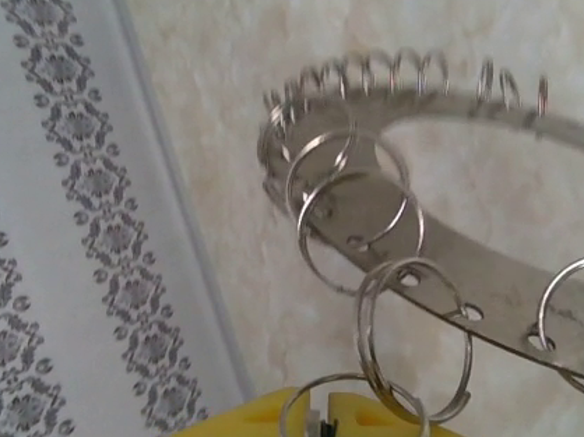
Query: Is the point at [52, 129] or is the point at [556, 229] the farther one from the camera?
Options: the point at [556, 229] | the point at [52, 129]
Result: the point at [52, 129]
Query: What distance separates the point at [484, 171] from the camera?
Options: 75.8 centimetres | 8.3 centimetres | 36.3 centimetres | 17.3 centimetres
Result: 36.3 centimetres
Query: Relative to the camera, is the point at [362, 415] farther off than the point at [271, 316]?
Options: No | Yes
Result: No
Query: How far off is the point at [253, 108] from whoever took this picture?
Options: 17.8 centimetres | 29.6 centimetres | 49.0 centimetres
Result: 49.0 centimetres
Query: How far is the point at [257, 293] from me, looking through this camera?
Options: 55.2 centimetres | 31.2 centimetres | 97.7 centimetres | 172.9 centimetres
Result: 55.2 centimetres
